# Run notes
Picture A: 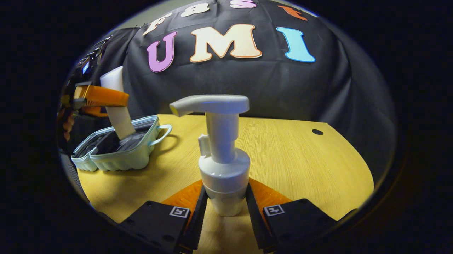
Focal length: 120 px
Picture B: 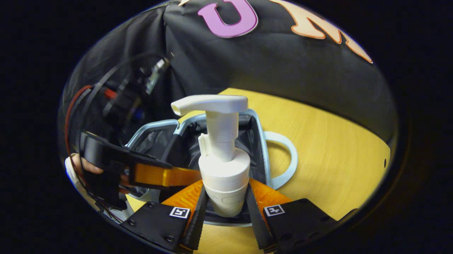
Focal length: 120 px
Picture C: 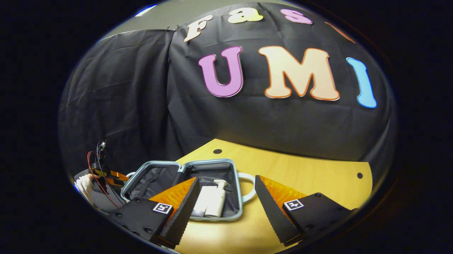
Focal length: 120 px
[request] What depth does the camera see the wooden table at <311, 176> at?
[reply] Somewhere near 35.7 cm.
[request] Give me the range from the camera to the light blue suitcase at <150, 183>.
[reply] Estimated at 35.7 cm.
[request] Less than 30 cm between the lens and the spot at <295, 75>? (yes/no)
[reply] no
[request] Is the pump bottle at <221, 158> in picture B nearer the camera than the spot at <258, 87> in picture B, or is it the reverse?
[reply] It looks like the pump bottle at <221, 158> in picture B is nearer.
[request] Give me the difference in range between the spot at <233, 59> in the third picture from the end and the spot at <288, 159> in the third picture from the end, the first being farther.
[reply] About 19.4 cm further away.
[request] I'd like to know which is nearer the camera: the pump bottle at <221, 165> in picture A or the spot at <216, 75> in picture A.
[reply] The pump bottle at <221, 165> in picture A.
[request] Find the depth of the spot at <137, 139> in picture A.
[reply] Its depth is about 36.8 cm.
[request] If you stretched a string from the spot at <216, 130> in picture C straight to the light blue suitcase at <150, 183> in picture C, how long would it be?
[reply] About 55.8 cm.
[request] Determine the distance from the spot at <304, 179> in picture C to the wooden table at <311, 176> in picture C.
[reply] About 4.4 cm.
